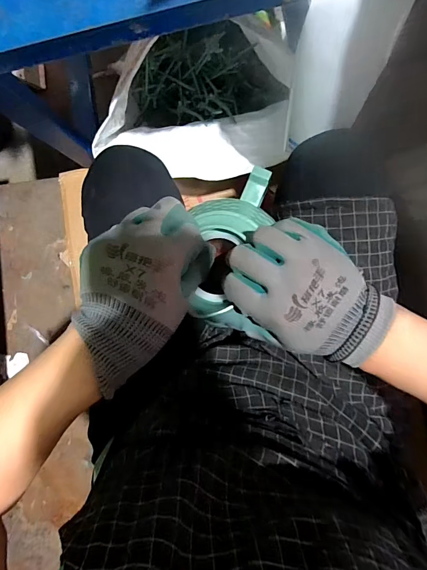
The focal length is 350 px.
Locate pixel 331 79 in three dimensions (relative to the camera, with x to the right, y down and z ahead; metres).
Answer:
(0.147, -0.261, 0.434)

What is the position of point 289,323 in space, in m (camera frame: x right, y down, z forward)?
(0.054, 0.026, 0.274)

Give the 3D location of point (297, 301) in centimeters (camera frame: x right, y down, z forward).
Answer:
(5.9, 1.0, 27.1)

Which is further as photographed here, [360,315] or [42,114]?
[42,114]

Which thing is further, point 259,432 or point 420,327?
point 259,432

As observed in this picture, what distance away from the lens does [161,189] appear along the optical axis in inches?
17.61

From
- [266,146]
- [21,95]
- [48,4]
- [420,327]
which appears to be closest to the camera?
[420,327]

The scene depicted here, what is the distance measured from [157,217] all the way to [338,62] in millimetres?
331

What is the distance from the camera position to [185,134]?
76.8cm

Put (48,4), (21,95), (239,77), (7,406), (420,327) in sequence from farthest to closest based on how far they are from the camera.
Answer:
(239,77), (21,95), (48,4), (420,327), (7,406)

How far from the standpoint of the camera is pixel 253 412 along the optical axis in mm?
418

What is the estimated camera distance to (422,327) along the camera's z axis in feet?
1.016

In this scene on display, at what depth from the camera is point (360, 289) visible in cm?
29.7

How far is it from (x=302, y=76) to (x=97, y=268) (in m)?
0.381

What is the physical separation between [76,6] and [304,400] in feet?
1.739

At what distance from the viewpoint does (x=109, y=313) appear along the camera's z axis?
25.6 centimetres

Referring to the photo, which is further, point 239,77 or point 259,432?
point 239,77

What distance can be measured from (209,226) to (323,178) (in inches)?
15.53

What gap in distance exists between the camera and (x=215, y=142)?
29.75 inches

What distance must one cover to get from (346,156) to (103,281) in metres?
0.515

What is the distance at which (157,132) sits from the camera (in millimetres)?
769

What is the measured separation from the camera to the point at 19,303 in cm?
95.4

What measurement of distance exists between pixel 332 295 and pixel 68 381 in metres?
0.206
